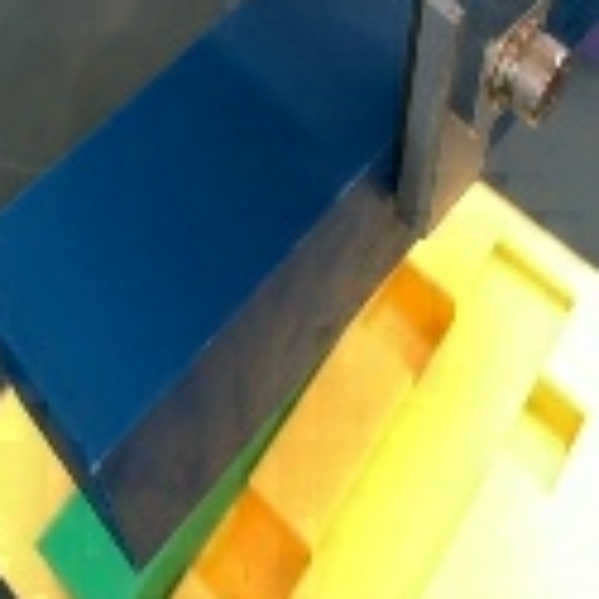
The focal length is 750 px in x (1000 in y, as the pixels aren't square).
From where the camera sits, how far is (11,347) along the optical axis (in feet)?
0.39

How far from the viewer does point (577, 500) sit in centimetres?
29.3

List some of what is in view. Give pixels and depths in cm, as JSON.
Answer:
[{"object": "board", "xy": [591, 548], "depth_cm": 28.6}]

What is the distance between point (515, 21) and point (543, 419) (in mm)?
236

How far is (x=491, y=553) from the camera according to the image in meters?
0.29

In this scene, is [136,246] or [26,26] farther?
[26,26]

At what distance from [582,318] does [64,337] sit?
10.17 inches

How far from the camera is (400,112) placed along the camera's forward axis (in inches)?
5.58

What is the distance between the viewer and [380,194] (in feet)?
0.49

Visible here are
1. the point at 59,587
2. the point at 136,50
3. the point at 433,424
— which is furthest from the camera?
the point at 136,50

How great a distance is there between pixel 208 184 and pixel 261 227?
12 millimetres

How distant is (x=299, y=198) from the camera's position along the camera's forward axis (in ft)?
0.45

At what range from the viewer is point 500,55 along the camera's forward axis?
4.59 inches

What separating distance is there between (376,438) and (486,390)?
0.166 ft

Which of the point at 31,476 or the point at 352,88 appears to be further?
the point at 31,476

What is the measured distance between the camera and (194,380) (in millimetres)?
126

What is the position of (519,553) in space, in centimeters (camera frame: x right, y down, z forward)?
(8.4, 7.2, 28.7)

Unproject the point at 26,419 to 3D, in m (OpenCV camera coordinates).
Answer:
(-0.113, 0.037, 0.311)
